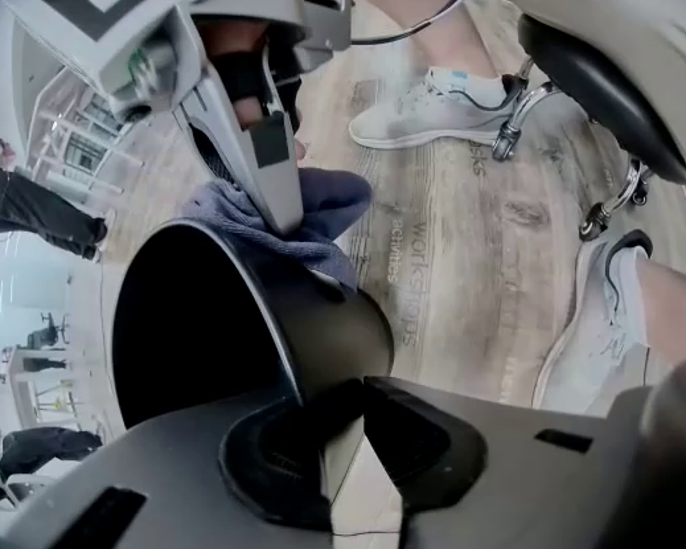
How far away does the surface at <500, 392> sit from the point where this was shot? Roughly is fine. Tell me briefly. 22 cm, roughly.
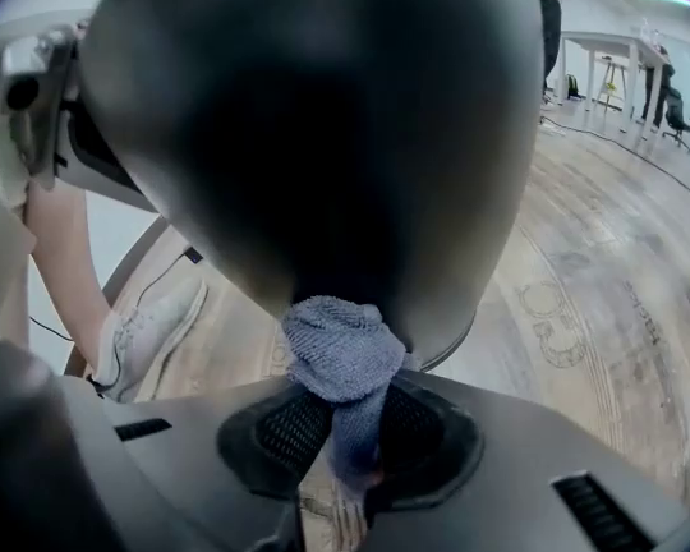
How far away does the surface at <345, 437> sit from the point where this was shot? Roughly is fine. Tell me briefly. 8 cm, roughly.
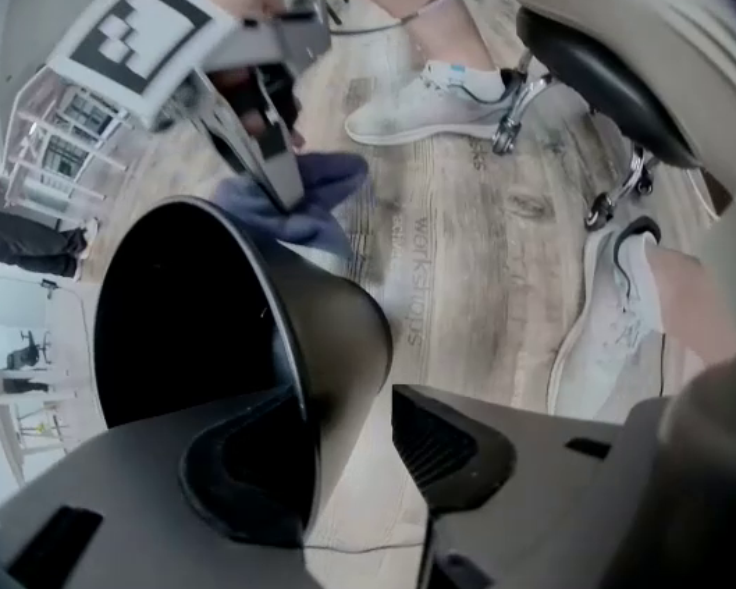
How far away does the surface at <363, 163> sit from the point where this was shot? Roughly is fine. Tell me briefly. 20 cm, roughly.
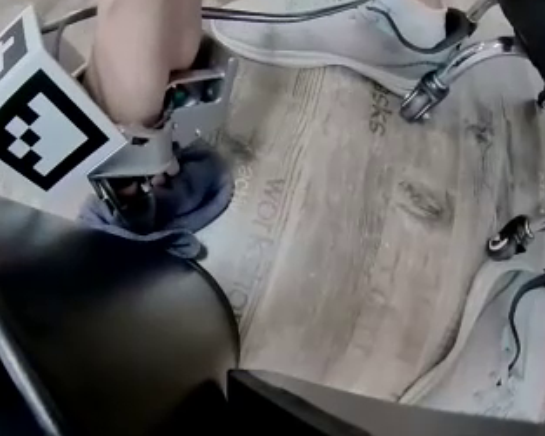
How far away does the surface at <199, 163> sit from the point where this was shot? Roughly is fine. Tell me briefly. 27 cm, roughly.
